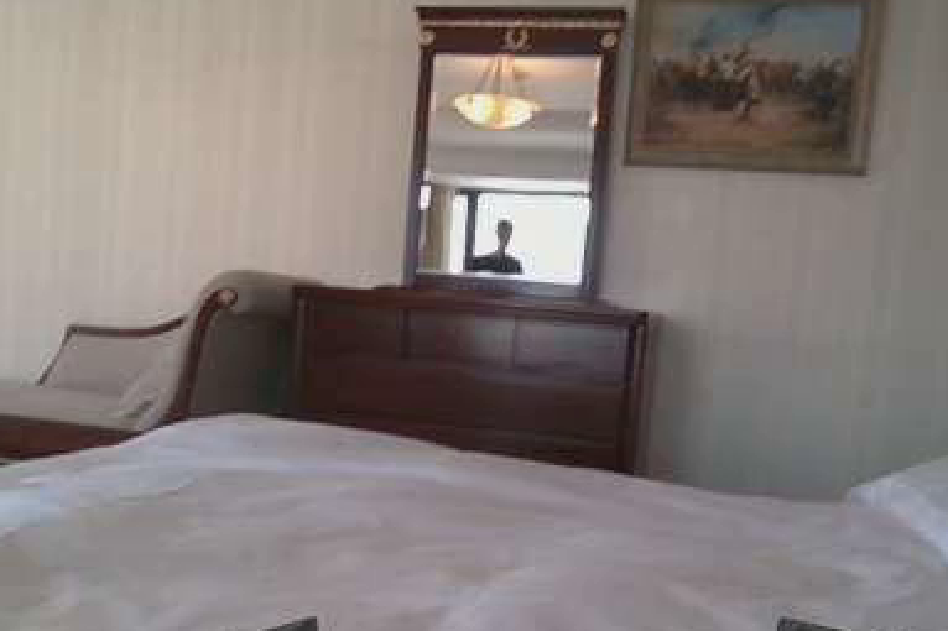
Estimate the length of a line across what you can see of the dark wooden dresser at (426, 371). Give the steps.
Actual size: about 112.9 cm
Edge pixels: (294, 361), (642, 389)
Size in pixels = sqrt((642 - 294)^2 + (389 - 361)^2) = 349 px
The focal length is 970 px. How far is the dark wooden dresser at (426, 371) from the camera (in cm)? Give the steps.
Depth = focal length * actual size / size in pixels = 970 * 112.9 / 349 = 313.8 cm
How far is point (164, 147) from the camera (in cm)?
375.9
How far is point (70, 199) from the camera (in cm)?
387.7
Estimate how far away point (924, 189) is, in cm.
312.0
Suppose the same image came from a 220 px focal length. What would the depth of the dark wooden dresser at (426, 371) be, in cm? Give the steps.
Depth = focal length * actual size / size in pixels = 220 * 112.9 / 349 = 71.2 cm
